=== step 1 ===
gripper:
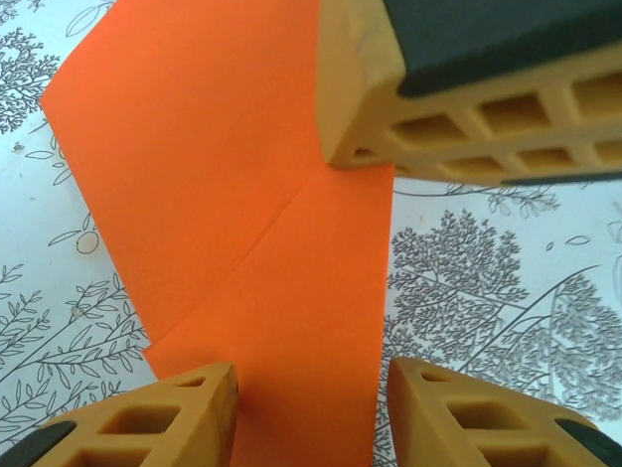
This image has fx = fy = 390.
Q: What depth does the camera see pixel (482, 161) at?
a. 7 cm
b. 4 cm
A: a.
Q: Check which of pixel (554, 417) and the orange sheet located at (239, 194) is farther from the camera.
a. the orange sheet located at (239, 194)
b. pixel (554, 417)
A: a.
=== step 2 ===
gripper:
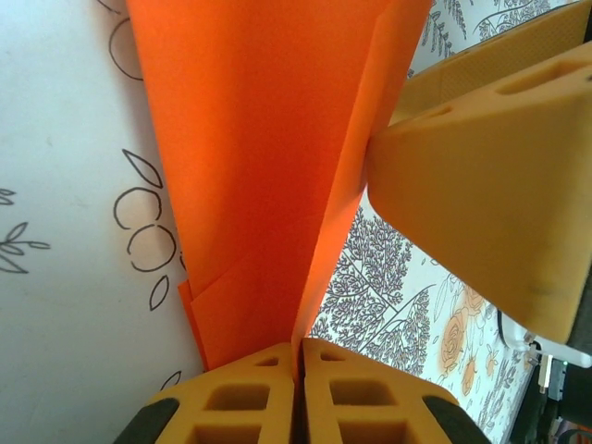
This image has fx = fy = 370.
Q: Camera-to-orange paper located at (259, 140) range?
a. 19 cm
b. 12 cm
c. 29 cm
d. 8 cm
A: d.
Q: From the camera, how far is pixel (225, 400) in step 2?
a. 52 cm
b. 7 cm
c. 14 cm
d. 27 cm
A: b.
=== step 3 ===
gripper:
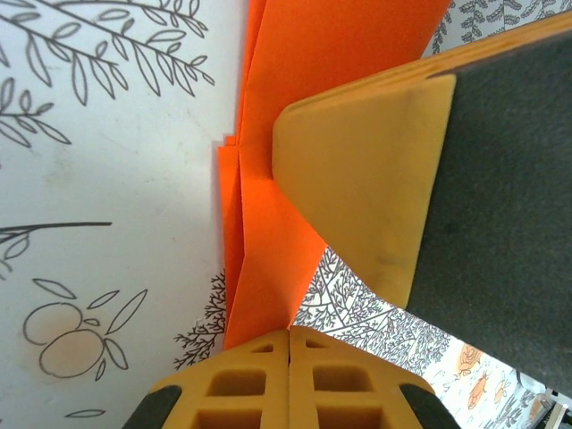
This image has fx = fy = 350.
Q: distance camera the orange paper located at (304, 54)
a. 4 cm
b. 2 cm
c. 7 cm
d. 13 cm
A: c.
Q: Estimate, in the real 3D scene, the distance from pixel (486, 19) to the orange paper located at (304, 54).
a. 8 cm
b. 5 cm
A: a.
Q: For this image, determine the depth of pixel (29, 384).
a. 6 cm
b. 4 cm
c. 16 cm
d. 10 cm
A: a.
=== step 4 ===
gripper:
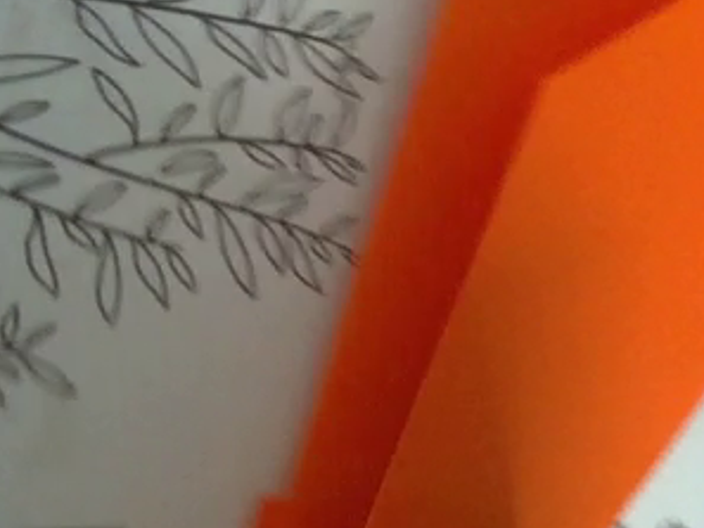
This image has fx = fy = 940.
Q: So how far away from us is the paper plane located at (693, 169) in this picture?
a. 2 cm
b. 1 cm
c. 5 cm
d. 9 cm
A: d.
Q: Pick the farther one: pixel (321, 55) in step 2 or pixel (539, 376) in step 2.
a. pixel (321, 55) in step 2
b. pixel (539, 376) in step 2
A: b.
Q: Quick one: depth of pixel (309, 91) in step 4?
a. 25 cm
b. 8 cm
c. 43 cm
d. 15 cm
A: b.
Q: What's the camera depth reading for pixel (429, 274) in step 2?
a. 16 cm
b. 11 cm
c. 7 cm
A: a.
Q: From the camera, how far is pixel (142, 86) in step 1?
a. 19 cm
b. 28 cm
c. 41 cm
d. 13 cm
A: d.
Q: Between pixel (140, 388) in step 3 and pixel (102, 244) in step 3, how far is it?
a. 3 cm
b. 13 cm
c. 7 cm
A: a.
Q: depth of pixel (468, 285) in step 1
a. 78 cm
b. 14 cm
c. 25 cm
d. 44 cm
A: b.
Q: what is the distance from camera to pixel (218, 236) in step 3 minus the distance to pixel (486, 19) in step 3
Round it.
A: -4 cm
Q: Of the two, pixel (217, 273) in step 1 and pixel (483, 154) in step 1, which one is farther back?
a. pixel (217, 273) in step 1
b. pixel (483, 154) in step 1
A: a.
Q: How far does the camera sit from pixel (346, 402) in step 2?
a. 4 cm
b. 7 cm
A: b.
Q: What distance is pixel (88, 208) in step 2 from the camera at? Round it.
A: 6 cm
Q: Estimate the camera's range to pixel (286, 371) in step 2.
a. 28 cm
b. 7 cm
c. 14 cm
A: b.
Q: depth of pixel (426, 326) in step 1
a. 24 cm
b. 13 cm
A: b.
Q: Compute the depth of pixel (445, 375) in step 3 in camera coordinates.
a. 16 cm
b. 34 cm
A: a.
